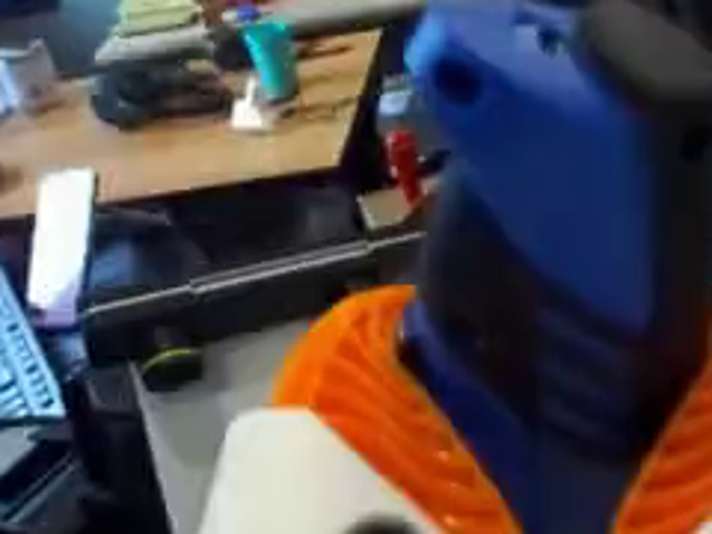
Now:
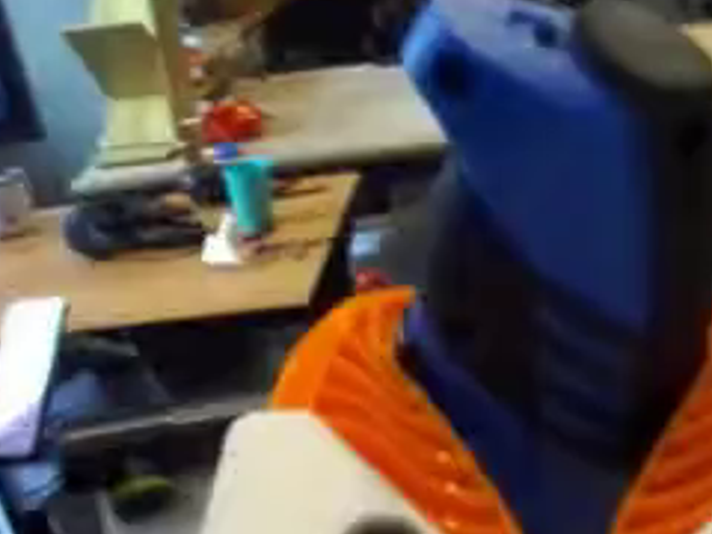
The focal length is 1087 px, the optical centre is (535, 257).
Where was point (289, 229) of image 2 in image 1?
[314, 91]
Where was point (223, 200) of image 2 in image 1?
[247, 65]
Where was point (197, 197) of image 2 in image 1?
[220, 62]
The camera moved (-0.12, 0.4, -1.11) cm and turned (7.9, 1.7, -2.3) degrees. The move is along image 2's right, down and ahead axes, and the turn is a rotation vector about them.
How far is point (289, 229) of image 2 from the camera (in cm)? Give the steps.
Same point in image 1: (314, 91)
Lens distortion: small
Corrected for the turn = (314, 91) rotated by (-7.9, -1.7, 2.3) degrees = (287, 232)
Shift in y = 232 - 229 = 3 px, too small to triangulate
Estimated depth ≈ 178.8 cm
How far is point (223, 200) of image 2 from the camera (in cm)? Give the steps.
Same point in image 1: (247, 65)
Lens distortion: small
Corrected for the turn = (247, 65) rotated by (-7.9, -1.7, 2.3) degrees = (222, 204)
Shift in y = 204 - 200 = 4 px, too small to triangulate
Estimated depth ≈ 196.3 cm
